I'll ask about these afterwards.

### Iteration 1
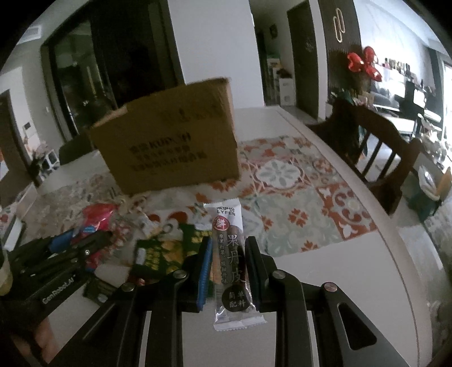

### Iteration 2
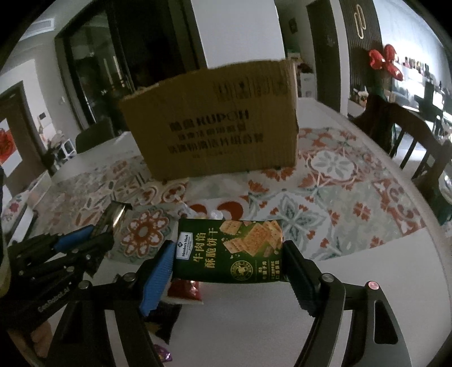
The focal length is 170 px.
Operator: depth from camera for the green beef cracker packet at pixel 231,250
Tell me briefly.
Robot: Roughly 10.8 centimeters from the viewpoint.
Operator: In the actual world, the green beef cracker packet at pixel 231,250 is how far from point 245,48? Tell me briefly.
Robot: Just about 137.2 centimeters.
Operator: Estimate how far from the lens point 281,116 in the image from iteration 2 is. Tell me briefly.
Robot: Around 18.6 centimeters.
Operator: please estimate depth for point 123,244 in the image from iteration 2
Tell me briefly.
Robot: About 19.4 centimeters.
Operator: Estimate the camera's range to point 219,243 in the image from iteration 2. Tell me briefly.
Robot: 11.1 centimeters or so.
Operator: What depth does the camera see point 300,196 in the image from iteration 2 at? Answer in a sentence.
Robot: It's about 19.8 centimeters away.
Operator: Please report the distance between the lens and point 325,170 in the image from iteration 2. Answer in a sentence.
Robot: I'd say 22.4 centimeters.
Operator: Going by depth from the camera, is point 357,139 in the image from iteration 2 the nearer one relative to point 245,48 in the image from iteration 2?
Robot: Yes
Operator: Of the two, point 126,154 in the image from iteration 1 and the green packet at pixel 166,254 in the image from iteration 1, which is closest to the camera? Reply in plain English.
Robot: Going with the green packet at pixel 166,254 in the image from iteration 1.
